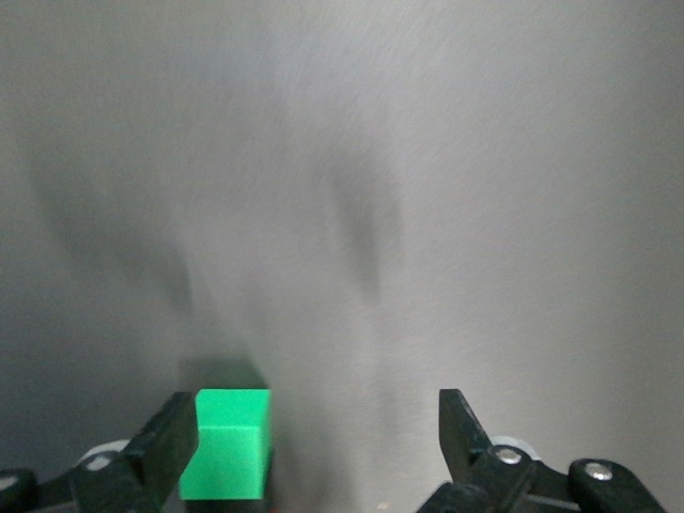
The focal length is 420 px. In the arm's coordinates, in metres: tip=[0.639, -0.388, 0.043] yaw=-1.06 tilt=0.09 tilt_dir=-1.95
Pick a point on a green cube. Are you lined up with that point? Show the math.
Green cube: pixel (227, 469)
Spot straight below the gripper: (319, 363)
Gap right in the picture ≈ -0.041 m
Gap up in the picture ≈ -0.031 m
Picture right, in the arm's axes = (cos(yaw), sin(yaw)) = (cos(-1.06), sin(-1.06)) = (0.489, -0.872)
Picture up, in the arm's axes = (-sin(yaw), cos(yaw)) = (0.872, 0.489)
Move = gap right × picture right + gap up × picture up = -0.041 × (0.489, -0.872) + (-0.031) × (0.872, 0.489) = (-0.047, 0.021) m
New position = tip + move = (0.639, -0.388) + (-0.047, 0.021) = (0.592, -0.367) m
Length of the move = √((-0.047)² + 0.021²) = 0.051 m
Lined up (within 0.02 m)? 0.051 ≥ 0.02, so no
